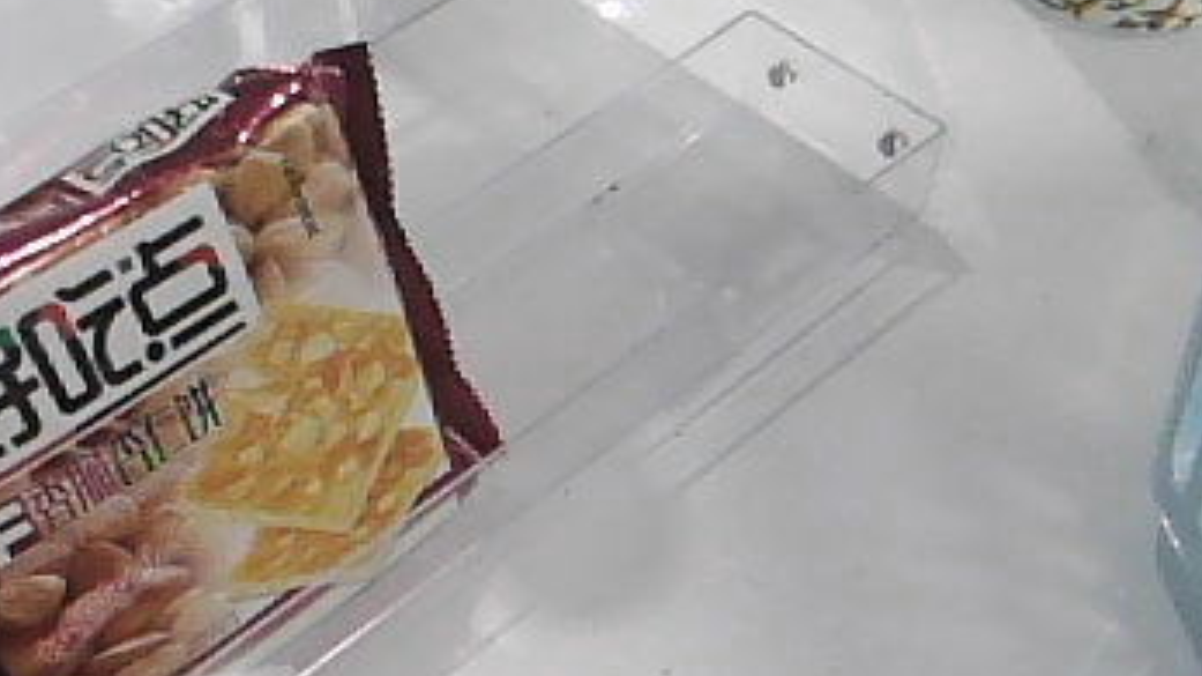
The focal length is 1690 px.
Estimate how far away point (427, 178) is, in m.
0.536
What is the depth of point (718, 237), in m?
0.517
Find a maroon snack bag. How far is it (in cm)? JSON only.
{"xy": [157, 403], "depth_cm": 36.3}
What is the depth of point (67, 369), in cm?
34.6
